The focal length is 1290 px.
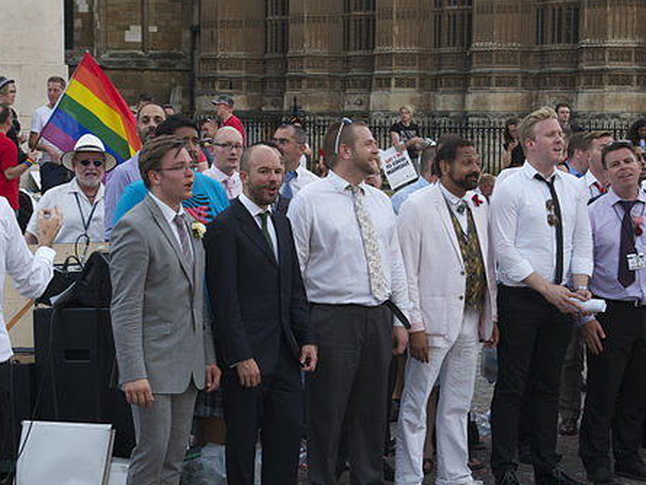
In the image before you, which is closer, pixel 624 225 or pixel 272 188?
pixel 272 188

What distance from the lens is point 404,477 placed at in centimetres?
763

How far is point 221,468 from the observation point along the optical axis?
723 centimetres

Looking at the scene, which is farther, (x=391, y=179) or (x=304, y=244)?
(x=391, y=179)

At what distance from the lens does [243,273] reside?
6.78 metres

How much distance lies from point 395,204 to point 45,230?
4738 mm

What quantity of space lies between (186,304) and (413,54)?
24822 mm

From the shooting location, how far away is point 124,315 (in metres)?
6.17

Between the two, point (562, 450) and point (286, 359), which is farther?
point (562, 450)

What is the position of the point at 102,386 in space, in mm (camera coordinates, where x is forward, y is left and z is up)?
(6773, 1159, -759)

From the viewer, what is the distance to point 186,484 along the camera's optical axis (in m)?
7.17

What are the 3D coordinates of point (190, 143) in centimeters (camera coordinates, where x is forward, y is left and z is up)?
(720, 74, 55)

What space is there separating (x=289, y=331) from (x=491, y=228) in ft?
5.73

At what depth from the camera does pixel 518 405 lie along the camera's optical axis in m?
7.95

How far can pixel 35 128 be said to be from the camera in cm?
1291

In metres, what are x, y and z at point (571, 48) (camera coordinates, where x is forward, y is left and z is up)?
(28.63, -5.47, 4.27)

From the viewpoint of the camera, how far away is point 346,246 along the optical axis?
729 cm

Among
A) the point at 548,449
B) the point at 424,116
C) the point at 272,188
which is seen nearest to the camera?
the point at 272,188

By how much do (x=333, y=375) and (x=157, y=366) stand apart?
132 centimetres

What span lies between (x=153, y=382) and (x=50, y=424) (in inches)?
23.3

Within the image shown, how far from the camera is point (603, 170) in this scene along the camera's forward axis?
9.76 m

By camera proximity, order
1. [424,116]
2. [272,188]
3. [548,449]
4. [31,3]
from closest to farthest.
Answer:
[272,188] → [548,449] → [31,3] → [424,116]

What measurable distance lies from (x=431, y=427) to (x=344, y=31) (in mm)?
24459
